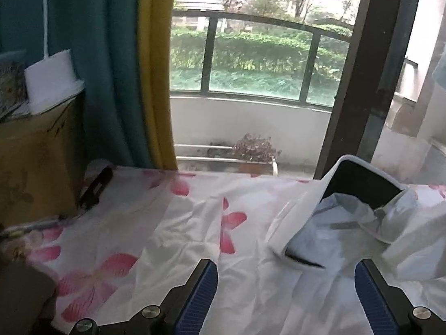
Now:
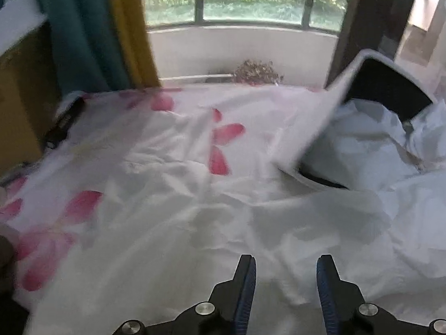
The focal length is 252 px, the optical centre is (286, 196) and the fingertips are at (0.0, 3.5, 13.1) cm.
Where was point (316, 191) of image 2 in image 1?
[300, 270]
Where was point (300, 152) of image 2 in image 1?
[289, 239]
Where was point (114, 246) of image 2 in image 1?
[148, 299]
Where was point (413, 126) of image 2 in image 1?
[385, 211]
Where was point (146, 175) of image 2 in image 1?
[172, 249]
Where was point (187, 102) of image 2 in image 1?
[200, 188]
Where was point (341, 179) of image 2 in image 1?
[319, 260]
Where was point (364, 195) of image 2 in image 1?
[336, 272]
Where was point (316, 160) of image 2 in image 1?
[301, 245]
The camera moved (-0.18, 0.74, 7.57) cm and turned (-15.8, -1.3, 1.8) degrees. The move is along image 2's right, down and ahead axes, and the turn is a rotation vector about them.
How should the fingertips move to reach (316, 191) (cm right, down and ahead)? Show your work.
In image 1: (300, 270)
Lens distortion: small
Without the rotation = (300, 270) rotated by (15.8, 1.3, -1.8) degrees = (306, 198)
Shift in x = 306 - 316 = -10 px
Pixels from centre = 306 - 286 = 20 px
Depth = (focal length × move right - pixels from centre × move ahead) / shift = (252 × (-0.18) - 20 × 7.57) / (-10) = (-45.36 - 151.4) / (-10) = -196.76 / (-10) = 19.7 cm
Right of the camera = (x - centre x) × depth / focal length = (316 - 286) × 19.7 / 252 = 2.3 cm
Down from the camera = (y - centre y) × depth / focal length = (191 - 196) × 19.7 / 252 = -0.4 cm
From the fingertips = (right, down, depth) - fingertips = (2.3, -0.4, 19.7) - (0.0, 3.5, 13.1) = (2.3, -3.9, 6.6) cm
Would closing now pinch that exact spot? no
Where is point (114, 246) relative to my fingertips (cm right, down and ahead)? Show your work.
In image 1: (148, 299)
Lens distortion: too large to triangulate
Estimated depth ≈ 14.7 cm
Right of the camera ≈ -12.3 cm
Down from the camera ≈ 3.5 cm
From the fingertips = (right, down, depth) - fingertips = (-12.3, 3.5, 14.7) - (0.0, 3.5, 13.1) = (-12.3, 0.0, 1.6) cm
Would closing now pinch that exact spot? no
